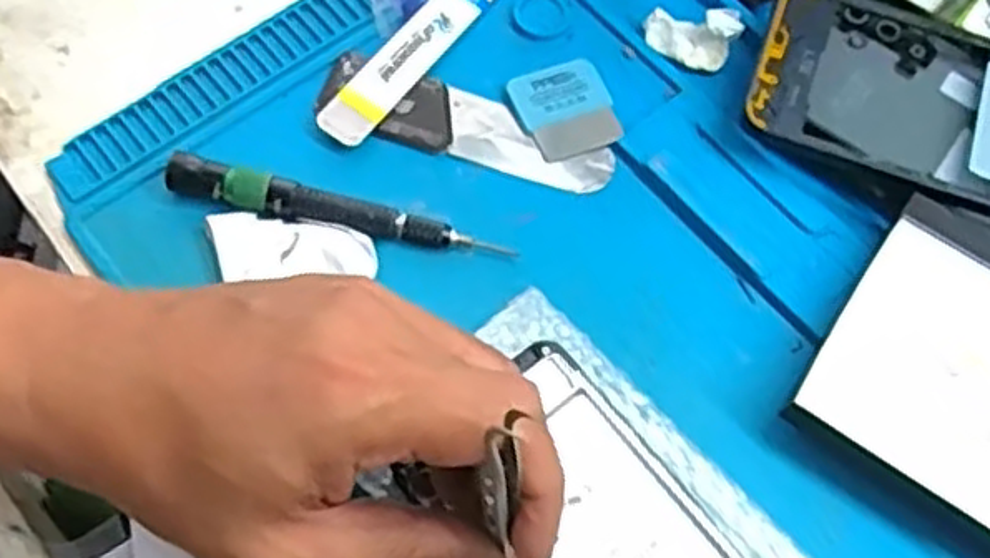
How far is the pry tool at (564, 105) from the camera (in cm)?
40.9
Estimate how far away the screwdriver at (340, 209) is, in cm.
37.6
